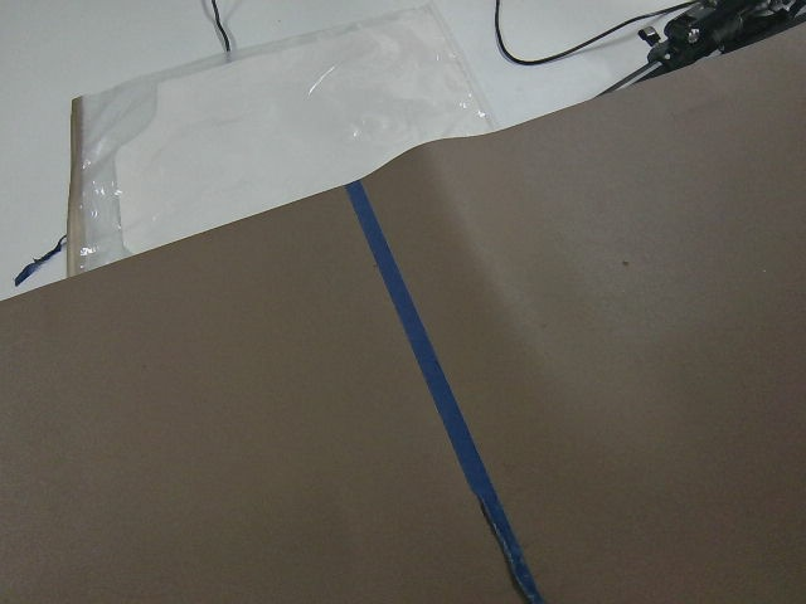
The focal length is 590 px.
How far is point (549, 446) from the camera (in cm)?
27.9
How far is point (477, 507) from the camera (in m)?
0.269
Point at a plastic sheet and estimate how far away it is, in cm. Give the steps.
Pixel: (189, 150)
Edges: (71, 188), (459, 57)
Span in pixels = √((459 − 71)² + (188 − 57)²) = 410 px
Real span ≈ 37.6 cm
Depth = focal length × real span / span in pixels = 590 × 37.6 / 410 = 54.1 cm
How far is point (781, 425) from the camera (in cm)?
27.4
